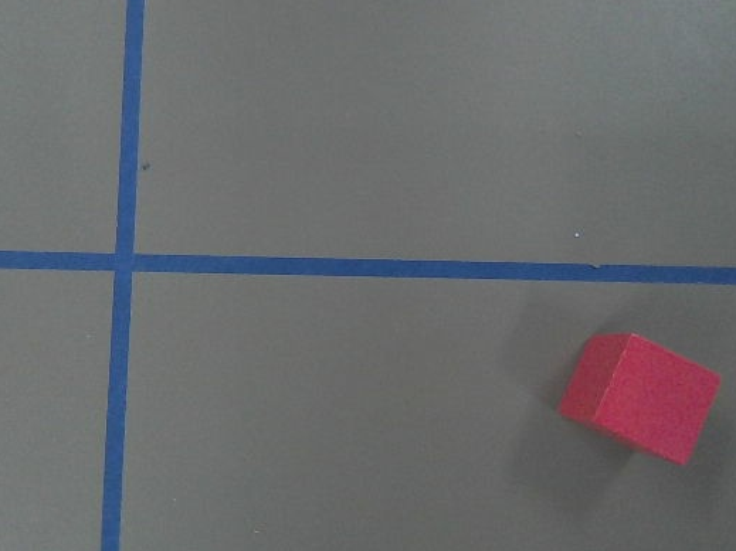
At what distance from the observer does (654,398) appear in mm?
332

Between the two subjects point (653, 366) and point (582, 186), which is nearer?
point (653, 366)

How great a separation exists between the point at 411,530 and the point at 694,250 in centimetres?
22.7

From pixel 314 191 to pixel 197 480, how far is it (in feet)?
0.569

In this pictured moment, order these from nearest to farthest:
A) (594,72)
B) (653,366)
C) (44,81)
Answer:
(653,366), (44,81), (594,72)

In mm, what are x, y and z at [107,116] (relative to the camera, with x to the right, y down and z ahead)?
(-148, -90, 367)

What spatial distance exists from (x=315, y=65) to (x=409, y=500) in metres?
0.252

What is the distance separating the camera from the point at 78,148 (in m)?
0.365

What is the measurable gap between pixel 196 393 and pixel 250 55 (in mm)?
195

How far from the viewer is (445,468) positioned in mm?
369

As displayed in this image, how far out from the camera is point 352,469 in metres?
0.365

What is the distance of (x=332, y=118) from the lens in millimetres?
378

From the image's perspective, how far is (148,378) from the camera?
0.359 meters

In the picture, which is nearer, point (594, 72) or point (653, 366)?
point (653, 366)

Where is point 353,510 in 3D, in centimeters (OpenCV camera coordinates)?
(-0.8, 13.0, 36.3)

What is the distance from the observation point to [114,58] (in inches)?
14.57

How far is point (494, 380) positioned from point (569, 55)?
0.195 m

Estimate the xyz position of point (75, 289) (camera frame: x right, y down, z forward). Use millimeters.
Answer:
(-163, 8, 359)

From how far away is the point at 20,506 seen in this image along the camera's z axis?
349 mm

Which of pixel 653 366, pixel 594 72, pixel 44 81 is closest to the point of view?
pixel 653 366

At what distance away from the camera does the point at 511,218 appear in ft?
1.255

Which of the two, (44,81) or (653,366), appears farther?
(44,81)

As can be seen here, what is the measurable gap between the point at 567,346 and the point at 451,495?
10.6 centimetres
